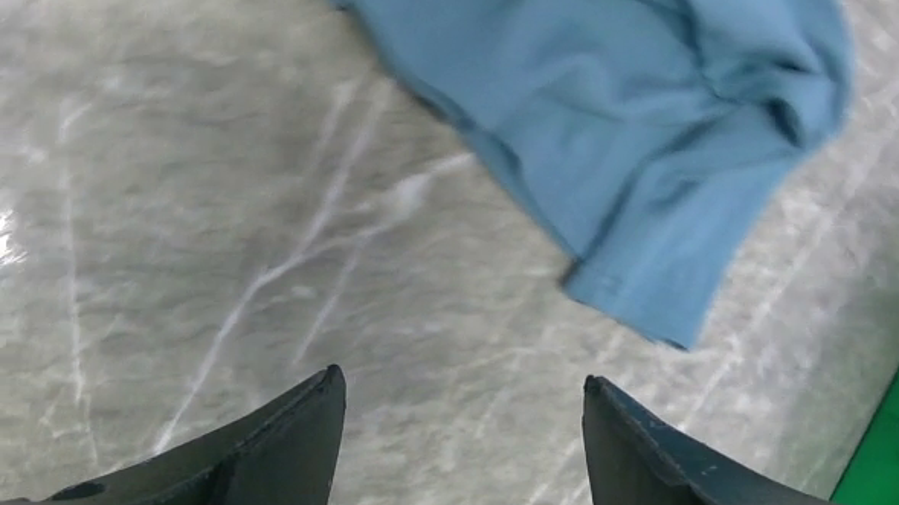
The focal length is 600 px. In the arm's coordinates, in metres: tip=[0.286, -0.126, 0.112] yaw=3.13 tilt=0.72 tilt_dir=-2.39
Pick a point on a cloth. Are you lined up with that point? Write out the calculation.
Cloth: pixel (638, 89)
Where the gripper would land if it went straight down: (331, 270)
Error right in the picture: about 0.138 m
Error up in the picture: about 0.064 m
Picture right, in the arm's axes = (cos(yaw), sin(yaw)) = (cos(3.13), sin(3.13)) = (-1.000, 0.012)
Picture up, in the arm's axes = (-sin(yaw), cos(yaw)) = (-0.012, -1.000)
Move = error right * picture right + error up * picture up = 0.138 * (-1.000, 0.012) + 0.064 * (-0.012, -1.000) = (-0.139, -0.062) m
Goal = tip + move = (0.286, -0.126) + (-0.139, -0.062) = (0.147, -0.188) m
Length of the move = sqrt((-0.139)^2 + (-0.062)^2) = 0.152 m
Lined up (within 0.02 m)? 0.152 >= 0.02, so no
